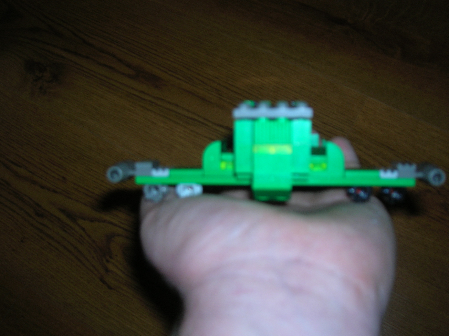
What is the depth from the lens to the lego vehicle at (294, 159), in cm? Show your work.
Opposite edges: (107, 170), (444, 174)
Real size parallel to the image plane ≈ 16.5 cm
Size in pixels = √((444 - 107)² + (174 - 170)²) = 337 px
Focal length ≈ 490 px
Depth = focal length · real size / size in pixels = 490 · 16.5 / 337 = 24.0 cm
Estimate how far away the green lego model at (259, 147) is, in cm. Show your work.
Opposite edges: (107, 169), (445, 173)
Real size parallel to the image plane ≈ 16.5 cm
Size in pixels = √((445 - 107)² + (173 - 169)²) = 338 px
Depth = focal length · real size / size in pixels = 490 · 16.5 / 338 = 23.9 cm
